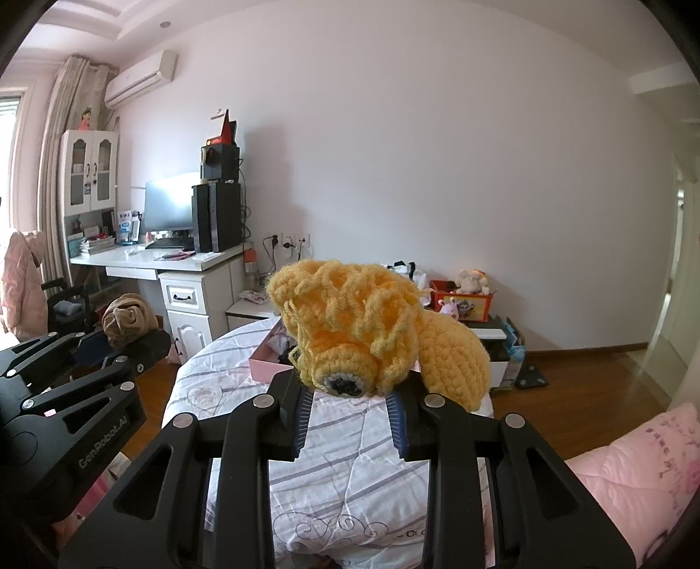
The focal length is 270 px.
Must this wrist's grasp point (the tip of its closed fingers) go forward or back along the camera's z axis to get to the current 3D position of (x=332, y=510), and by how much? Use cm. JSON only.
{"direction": "forward", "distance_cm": 9.9}

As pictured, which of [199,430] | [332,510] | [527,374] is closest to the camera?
[199,430]

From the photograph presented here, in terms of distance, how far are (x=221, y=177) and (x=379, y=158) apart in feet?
3.03

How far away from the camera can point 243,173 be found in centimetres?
158.3

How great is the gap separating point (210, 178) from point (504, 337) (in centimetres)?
189.0

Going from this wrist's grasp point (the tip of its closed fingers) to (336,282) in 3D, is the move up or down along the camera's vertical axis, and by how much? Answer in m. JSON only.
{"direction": "up", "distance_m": 0.036}

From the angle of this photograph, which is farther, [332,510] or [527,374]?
[527,374]

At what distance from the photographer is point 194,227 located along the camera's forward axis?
4.418ft

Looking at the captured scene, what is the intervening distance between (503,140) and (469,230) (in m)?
0.65

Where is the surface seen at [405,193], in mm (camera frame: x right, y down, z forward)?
(347, -528, 1515)

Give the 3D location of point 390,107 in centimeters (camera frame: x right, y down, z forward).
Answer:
(25.8, -105.7, 136.7)

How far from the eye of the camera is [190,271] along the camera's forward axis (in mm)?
1211

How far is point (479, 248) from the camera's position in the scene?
1.55m

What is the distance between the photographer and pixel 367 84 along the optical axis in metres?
1.33

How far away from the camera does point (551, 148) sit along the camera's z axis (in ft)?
4.15

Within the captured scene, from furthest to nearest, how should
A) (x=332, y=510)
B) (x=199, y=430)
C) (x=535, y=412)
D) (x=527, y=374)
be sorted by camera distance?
(x=527, y=374) → (x=535, y=412) → (x=332, y=510) → (x=199, y=430)

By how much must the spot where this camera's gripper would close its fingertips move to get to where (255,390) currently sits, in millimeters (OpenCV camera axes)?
(-160, 150, 291)

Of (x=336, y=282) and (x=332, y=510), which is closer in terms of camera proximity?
(x=336, y=282)

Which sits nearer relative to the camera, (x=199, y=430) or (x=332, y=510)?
(x=199, y=430)

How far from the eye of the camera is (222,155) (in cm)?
130.4

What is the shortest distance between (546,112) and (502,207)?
84.0cm

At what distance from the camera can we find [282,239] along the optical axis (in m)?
1.68

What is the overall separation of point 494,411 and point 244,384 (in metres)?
1.45

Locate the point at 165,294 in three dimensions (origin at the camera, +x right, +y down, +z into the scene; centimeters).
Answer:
(-100.8, 6.8, 125.0)

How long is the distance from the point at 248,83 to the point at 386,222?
54.18 inches

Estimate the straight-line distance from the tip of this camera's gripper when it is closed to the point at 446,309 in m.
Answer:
1.35

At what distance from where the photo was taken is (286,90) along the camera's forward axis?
54.93 inches
